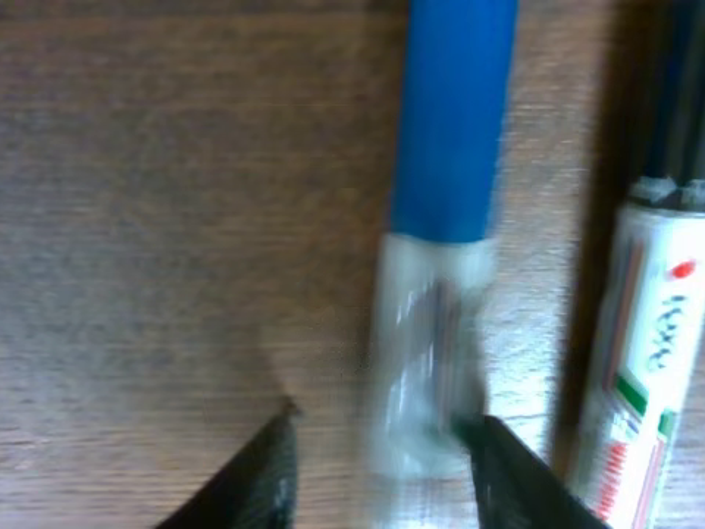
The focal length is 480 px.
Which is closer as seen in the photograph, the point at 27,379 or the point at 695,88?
the point at 695,88

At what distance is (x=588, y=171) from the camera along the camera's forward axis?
7.8cm

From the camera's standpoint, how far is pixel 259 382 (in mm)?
94

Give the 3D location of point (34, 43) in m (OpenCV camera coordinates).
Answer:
(-0.047, -0.033, 0.074)

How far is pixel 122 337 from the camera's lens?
91 mm

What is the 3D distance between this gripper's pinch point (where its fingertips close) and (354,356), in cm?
1.8

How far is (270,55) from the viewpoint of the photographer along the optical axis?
2.89 inches

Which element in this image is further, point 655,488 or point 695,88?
point 655,488

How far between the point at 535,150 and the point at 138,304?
0.244 ft

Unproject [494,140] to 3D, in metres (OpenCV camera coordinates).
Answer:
(0.020, -0.017, 0.065)

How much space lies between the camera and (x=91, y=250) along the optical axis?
0.280 ft

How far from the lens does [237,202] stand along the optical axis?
8.2cm

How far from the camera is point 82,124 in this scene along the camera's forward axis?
78 mm

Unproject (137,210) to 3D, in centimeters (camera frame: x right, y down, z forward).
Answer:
(-3.6, -0.9, 8.3)

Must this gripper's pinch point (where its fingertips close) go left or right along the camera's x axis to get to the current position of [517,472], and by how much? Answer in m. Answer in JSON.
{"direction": "right", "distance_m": 0.017}

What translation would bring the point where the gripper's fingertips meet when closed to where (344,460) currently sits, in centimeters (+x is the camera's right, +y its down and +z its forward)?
(-0.8, 0.6, 0.5)

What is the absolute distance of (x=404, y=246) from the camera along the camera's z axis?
7.2 centimetres

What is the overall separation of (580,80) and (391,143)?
0.032 meters

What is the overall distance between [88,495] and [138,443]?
0.019m

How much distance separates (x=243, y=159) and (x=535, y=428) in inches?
3.04

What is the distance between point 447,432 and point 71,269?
0.071m

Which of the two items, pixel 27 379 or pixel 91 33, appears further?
pixel 27 379

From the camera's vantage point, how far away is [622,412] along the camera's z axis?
3.11 inches

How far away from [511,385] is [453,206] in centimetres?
4.5
